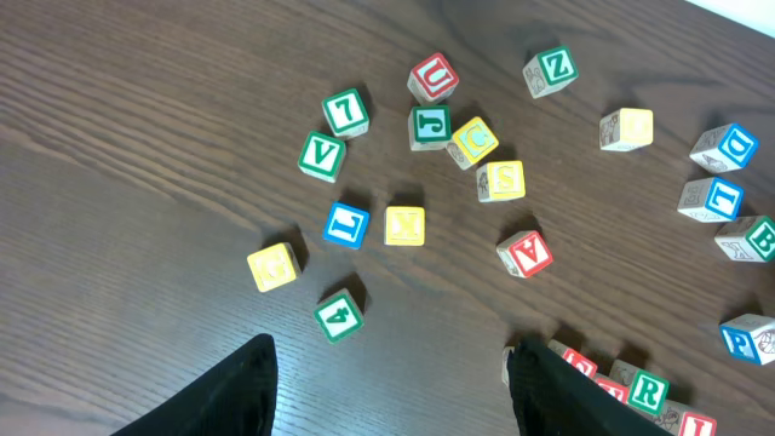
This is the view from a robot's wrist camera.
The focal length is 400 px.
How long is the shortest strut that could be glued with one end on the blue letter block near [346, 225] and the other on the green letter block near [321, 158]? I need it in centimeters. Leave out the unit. 1.7
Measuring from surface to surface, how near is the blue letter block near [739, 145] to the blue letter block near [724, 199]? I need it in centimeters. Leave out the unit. 1.7
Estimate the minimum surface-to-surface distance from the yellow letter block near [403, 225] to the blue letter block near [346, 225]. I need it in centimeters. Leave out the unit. 1.3
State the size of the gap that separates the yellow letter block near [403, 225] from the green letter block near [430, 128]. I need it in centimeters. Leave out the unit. 5.2
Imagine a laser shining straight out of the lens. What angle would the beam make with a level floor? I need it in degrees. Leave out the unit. 85
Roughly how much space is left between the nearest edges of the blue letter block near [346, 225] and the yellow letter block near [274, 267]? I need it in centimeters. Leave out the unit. 2.7
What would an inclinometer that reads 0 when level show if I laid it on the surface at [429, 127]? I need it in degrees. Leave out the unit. 2
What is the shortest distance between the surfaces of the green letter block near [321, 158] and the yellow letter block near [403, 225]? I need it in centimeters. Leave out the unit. 4.7
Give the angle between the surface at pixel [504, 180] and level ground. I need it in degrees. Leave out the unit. 6
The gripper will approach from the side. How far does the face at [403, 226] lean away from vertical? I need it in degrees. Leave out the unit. 87
